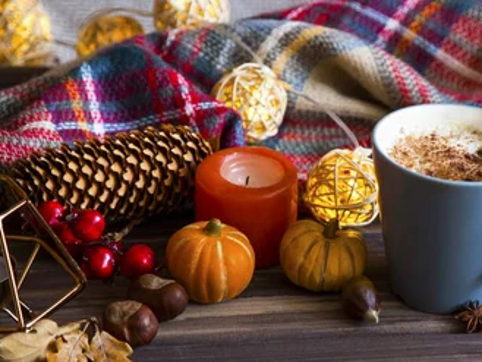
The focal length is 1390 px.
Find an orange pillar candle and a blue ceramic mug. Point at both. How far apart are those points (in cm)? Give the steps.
Orange pillar candle: pixel (249, 195), depth ~ 79.3 cm
Blue ceramic mug: pixel (457, 213), depth ~ 74.1 cm
Offset across the image ~ 11.8 cm
Depth offset = 79.3 - 74.1 = 5.2 cm
Straight-line distance = sqrt(offset across the image**2 + depth offset**2) = sqrt(11.8**2 + 5.2**2) = 12.9 cm
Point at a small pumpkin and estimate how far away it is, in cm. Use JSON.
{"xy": [210, 261], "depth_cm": 76.8}
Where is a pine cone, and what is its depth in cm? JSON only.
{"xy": [117, 172], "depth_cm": 81.0}
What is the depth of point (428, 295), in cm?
78.6
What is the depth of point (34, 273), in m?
0.794
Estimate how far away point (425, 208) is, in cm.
74.3
